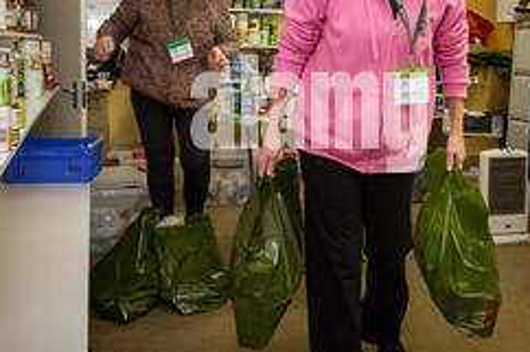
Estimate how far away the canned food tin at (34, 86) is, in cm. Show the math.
Endpoints: (33, 68), (34, 99)
Real size ≈ 12.7 cm
Size in the image = √((34 - 33)² + (99 - 68)²) = 31 px
Focal length ≈ 630 px
Depth = focal length × real size / size in the image = 630 × 12.7 / 31 = 258.1 cm
